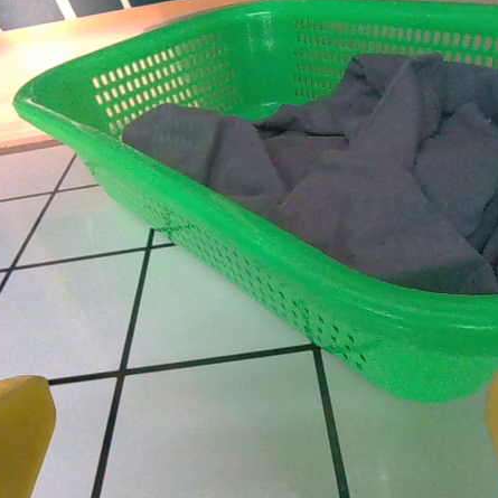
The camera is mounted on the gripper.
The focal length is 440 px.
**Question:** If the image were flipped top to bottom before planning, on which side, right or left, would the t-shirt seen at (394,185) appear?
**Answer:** right

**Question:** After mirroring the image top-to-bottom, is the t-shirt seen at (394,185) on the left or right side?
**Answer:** right

